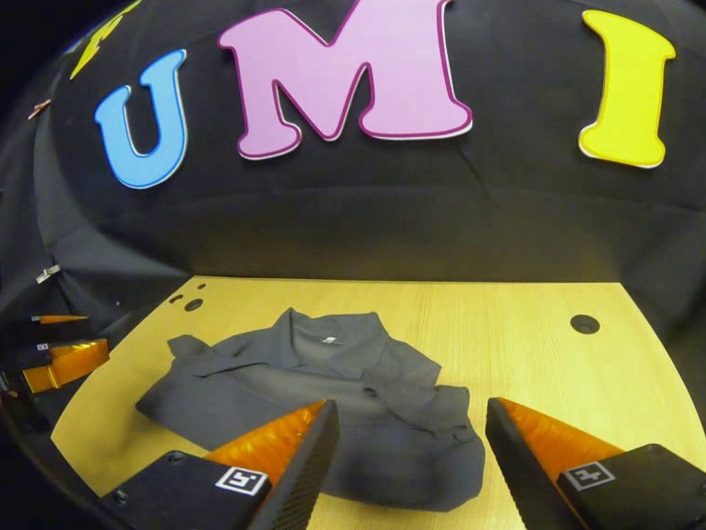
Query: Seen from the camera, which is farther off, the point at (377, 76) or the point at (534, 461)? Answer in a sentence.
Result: Of the point at (377, 76) and the point at (534, 461), the camera is farther from the point at (377, 76).
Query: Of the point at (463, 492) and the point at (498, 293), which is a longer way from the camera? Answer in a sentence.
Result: Of the pair the point at (463, 492) and the point at (498, 293), the one farther out is the point at (498, 293).
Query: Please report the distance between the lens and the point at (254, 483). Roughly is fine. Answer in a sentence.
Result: The camera is separated from the point at (254, 483) by 3 inches.
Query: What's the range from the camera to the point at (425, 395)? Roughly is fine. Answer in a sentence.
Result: The estimated depth of the point at (425, 395) from the camera is 13 inches.
